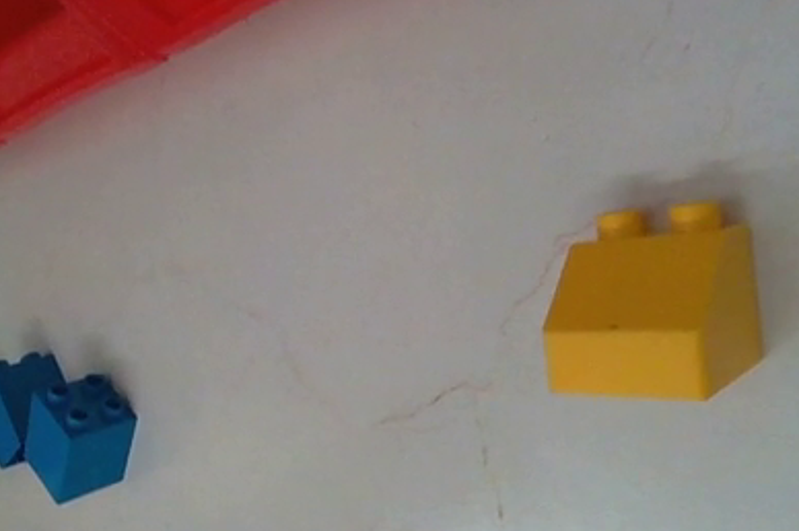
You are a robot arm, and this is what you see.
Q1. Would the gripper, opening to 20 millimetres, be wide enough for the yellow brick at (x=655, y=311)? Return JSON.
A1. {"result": false}

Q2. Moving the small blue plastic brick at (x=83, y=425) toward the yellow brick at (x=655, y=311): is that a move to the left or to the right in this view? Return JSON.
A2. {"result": "right"}

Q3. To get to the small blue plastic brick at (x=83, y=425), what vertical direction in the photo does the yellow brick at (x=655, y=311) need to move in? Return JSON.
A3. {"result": "down"}

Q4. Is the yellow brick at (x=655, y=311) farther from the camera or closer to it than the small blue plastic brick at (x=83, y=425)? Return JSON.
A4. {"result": "closer"}

